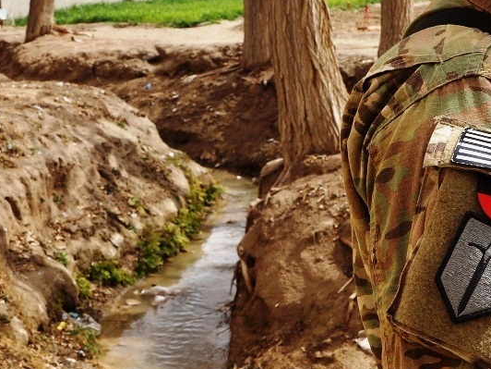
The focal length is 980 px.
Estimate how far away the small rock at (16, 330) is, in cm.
590.2
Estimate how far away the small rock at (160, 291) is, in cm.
753.5
